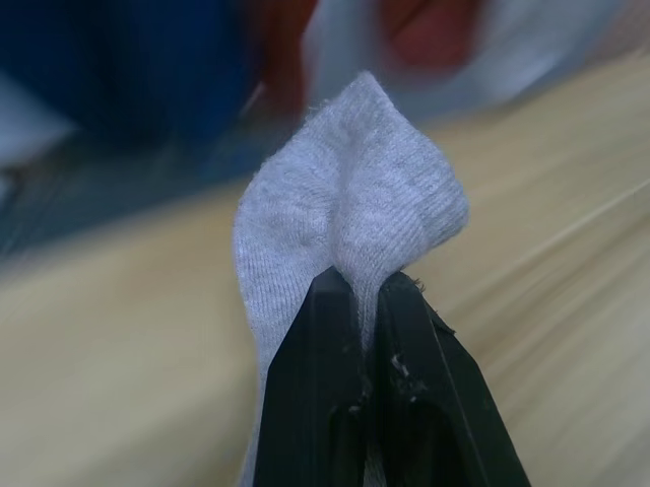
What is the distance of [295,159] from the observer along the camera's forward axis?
0.368 feet

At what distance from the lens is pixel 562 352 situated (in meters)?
0.179

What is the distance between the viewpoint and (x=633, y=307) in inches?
7.91

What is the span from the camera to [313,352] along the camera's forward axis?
6.4 centimetres

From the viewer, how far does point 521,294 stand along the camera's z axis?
0.634 ft

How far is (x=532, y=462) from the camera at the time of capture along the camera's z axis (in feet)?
0.493

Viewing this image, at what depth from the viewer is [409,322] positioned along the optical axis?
69 mm

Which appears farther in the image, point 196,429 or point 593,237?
point 593,237

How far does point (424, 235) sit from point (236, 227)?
57mm

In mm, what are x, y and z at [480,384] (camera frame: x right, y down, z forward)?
(25, 23, 62)

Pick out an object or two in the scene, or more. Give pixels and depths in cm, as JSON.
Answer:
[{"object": "light grey sock", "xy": [350, 228], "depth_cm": 8.3}]

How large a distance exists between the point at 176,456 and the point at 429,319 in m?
0.107

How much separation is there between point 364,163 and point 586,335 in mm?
162

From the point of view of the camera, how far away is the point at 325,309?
0.070m

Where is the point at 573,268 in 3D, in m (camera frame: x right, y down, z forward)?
(0.132, 0.015, 0.208)

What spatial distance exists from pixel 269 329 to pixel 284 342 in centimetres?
3.3

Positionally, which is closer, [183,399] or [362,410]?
[362,410]
